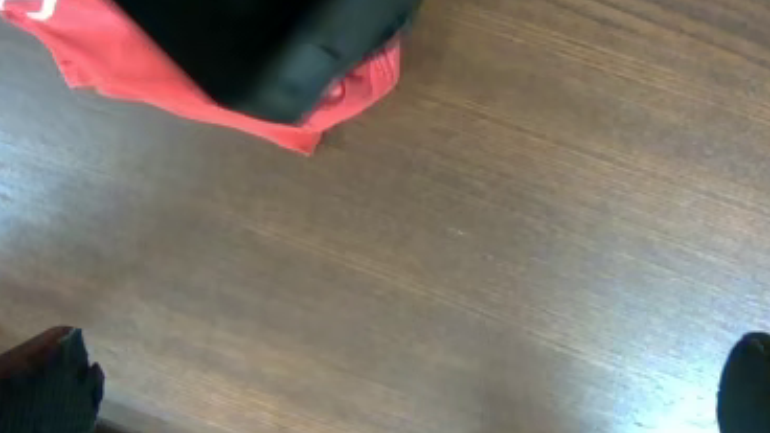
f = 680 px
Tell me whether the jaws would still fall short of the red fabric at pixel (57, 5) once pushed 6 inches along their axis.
Yes.
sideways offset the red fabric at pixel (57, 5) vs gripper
0.178 meters left.
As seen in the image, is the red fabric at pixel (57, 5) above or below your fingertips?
Above.
